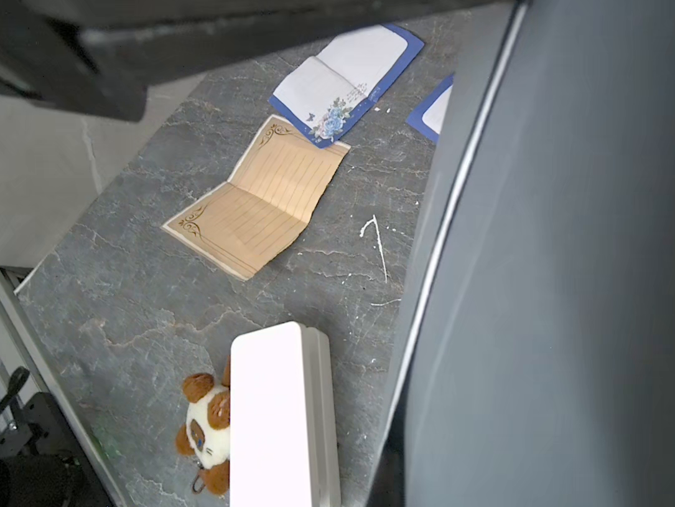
Query: Which of the two, the spot at pixel (20,419) or the spot at pixel (288,474), is further from the camera?
[1] the spot at pixel (20,419)
[2] the spot at pixel (288,474)
Result: 1
Query: whats closer to the camera the spot at pixel (392,260) or the spot at pixel (261,193)
[1] the spot at pixel (261,193)
[2] the spot at pixel (392,260)
Result: 2
Query: What is the distance between the camera and the spot at pixel (76,473)?
[1] 456 mm
[2] 772 mm
[3] 1307 mm
Result: 1
